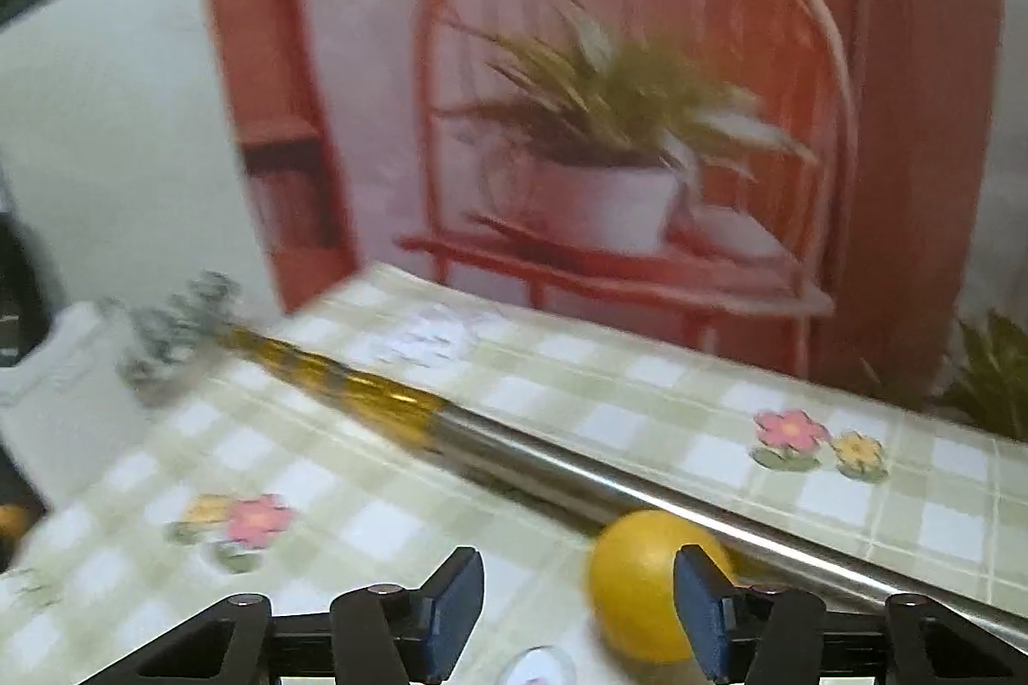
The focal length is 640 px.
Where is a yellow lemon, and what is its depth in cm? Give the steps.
Pixel: (633, 555)
Opposite edges: (615, 649), (686, 522)
Span in pixels = sqrt((686 - 615)^2 + (649 - 522)^2) = 145 px
True span ≈ 5.6 cm
Distance from the camera = focal length * true span / span in pixels = 640 * 5.6 / 145 = 24.7 cm
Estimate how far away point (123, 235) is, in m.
1.038
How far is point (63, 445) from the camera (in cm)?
80.7
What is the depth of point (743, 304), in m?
0.562
